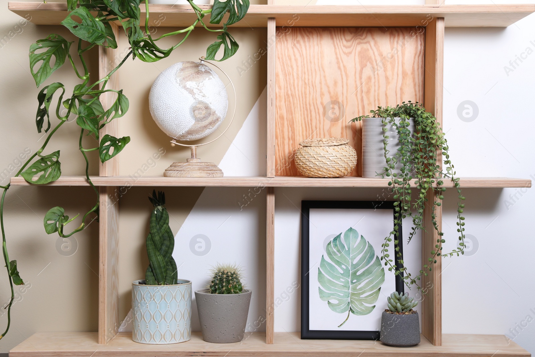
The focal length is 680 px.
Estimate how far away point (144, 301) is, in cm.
150.2
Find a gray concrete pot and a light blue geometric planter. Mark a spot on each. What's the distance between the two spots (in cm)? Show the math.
Gray concrete pot: at (223, 315), depth ~ 150.2 cm
Light blue geometric planter: at (162, 313), depth ~ 149.9 cm
Offset in the image plane ~ 13.7 cm
Depth offset = 150.2 - 149.9 = 0.3 cm
Distance = sqrt(offset in the image plane**2 + depth offset**2) = sqrt(13.7**2 + 0.3**2) = 13.7 cm
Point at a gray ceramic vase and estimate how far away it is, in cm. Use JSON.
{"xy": [378, 146], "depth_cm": 151.5}
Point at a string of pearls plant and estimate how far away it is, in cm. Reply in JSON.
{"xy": [425, 181], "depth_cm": 145.8}
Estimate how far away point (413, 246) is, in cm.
160.8
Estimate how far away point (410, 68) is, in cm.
160.0
